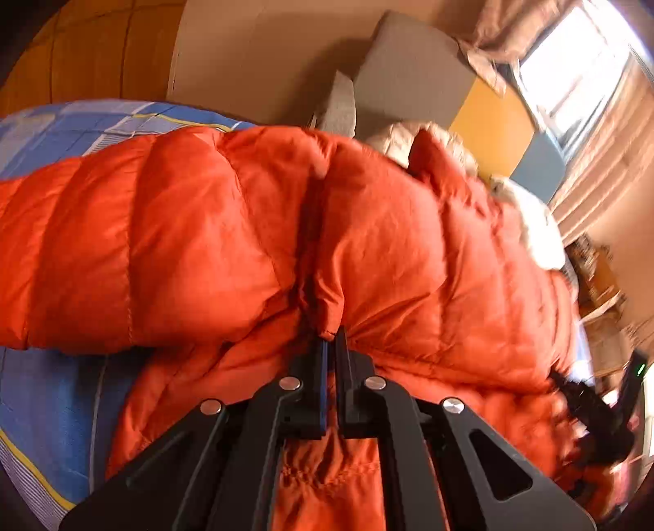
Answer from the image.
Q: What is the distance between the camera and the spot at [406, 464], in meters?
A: 0.045 meters
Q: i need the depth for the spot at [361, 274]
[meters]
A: 0.120 meters
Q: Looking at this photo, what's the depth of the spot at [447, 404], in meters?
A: 0.065 meters
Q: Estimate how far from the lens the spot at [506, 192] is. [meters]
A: 0.631 meters
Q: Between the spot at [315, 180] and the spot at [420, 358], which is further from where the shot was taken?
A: the spot at [315, 180]
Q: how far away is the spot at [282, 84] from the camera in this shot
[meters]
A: 0.920 meters
